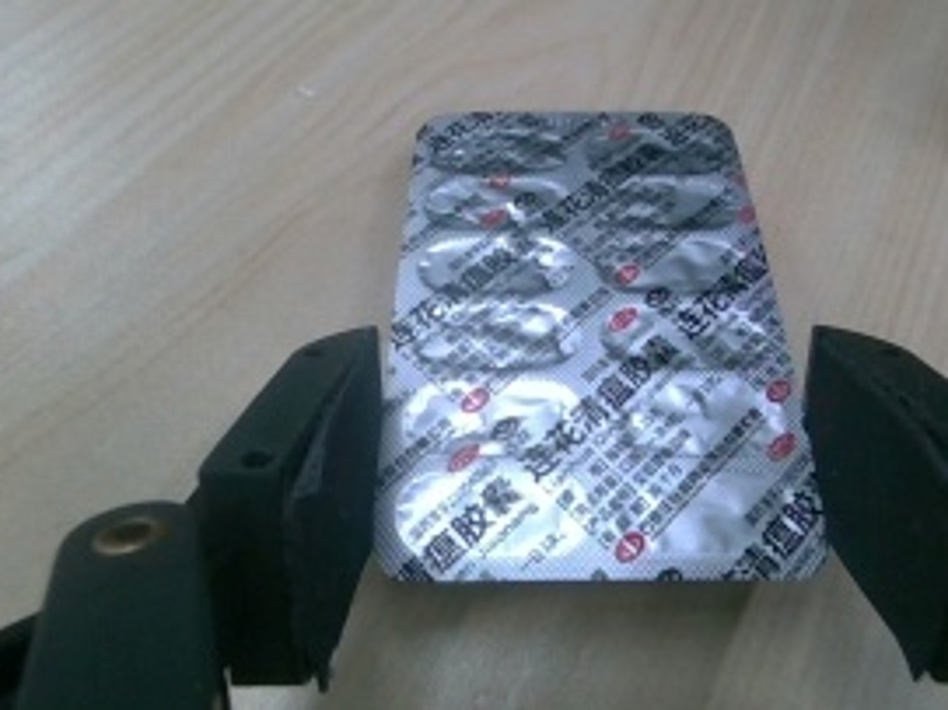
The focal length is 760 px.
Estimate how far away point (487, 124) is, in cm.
13.3
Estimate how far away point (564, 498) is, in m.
0.090
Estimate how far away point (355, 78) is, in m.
0.160
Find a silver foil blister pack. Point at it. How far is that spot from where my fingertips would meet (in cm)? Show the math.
Where the fingertips would meet: at (586, 386), depth ≈ 11.4 cm
Silver foil blister pack: at (596, 445), depth ≈ 9.2 cm
Ahead = object depth - fingertip depth = 9.2 - 11.4 = -2.2 cm
Right of the fingertips ≈ -0.1 cm
Down from the fingertips ≈ 0.6 cm
Distance = √(ahead² + right² + down²) = √((-2.2)² + (-0.1)² + 0.6²) = 2.3 cm
